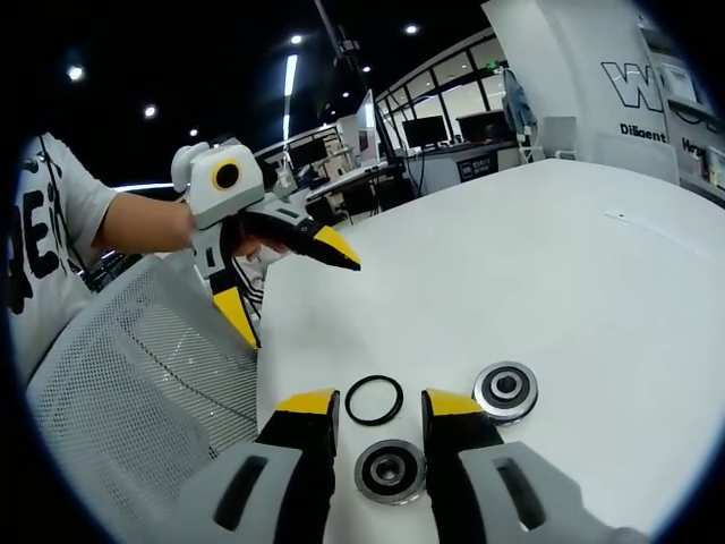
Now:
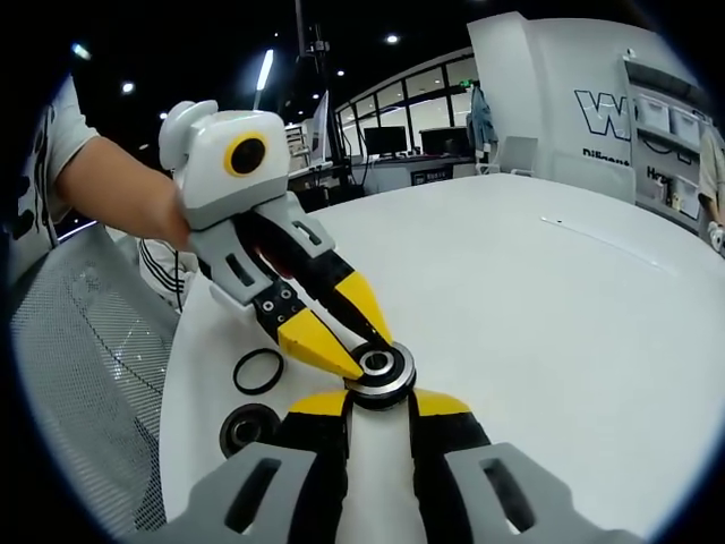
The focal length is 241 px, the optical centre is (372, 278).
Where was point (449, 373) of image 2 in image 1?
[560, 387]
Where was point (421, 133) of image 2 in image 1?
[459, 120]
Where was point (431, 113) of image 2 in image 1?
[464, 99]
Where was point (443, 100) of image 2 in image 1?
[474, 84]
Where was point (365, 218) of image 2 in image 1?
[436, 220]
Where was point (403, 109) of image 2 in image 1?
[436, 97]
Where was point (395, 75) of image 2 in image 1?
[422, 64]
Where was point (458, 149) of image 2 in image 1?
[499, 133]
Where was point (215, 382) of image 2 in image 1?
hidden
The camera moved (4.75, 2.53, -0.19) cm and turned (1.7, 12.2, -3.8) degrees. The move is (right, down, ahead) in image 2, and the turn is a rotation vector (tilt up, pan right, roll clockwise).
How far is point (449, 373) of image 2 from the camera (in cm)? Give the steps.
Same point in image 1: (560, 387)
Lens distortion: too large to triangulate
Depth by eye ~ 13.5 cm
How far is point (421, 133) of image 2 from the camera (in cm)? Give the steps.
Same point in image 1: (459, 120)
Lens distortion: too large to triangulate
Depth by eye ~ 284.7 cm
